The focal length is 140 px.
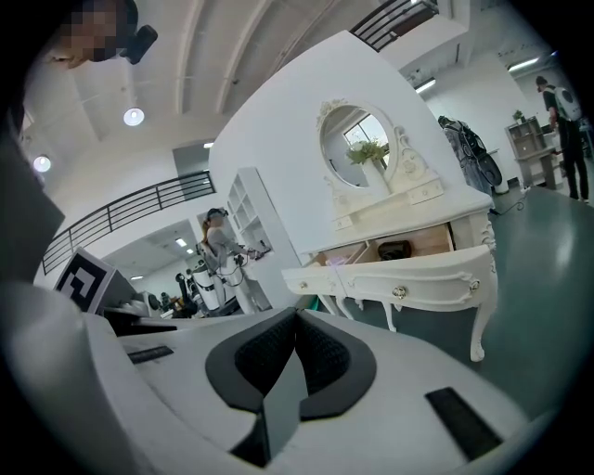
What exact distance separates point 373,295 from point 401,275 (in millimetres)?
119

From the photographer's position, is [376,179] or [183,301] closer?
[376,179]

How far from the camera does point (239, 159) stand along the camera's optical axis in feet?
6.347

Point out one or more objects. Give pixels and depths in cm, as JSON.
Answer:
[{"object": "table", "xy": [399, 265], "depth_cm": 27.6}]

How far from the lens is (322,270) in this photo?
50.1 centimetres

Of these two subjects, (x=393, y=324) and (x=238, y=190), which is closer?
(x=393, y=324)

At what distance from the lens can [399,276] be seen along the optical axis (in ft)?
0.885

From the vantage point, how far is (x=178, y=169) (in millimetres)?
3228

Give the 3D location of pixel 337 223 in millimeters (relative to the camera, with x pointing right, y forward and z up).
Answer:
(281, 951, 97)

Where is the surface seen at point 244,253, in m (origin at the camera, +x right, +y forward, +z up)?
(-0.636, 1.631, -0.203)

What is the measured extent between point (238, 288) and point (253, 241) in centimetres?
76.5

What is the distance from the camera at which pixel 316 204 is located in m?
1.193

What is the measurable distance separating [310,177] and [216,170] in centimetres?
302.0

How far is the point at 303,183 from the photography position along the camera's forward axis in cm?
121.1

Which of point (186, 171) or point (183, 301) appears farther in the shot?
point (186, 171)

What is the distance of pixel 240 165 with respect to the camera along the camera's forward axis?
6.479 ft

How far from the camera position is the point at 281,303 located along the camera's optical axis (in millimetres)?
1489

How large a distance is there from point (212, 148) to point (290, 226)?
3.080 m
